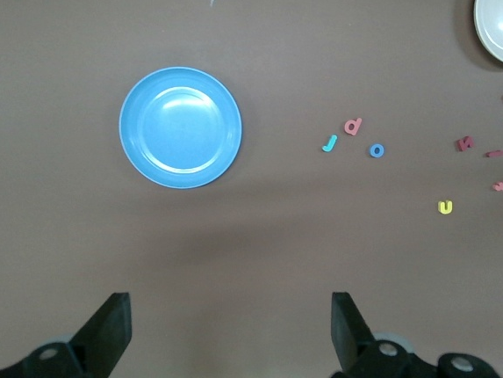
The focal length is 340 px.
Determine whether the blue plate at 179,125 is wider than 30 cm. No.
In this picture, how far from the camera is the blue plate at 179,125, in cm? The depth is 57.2 cm.
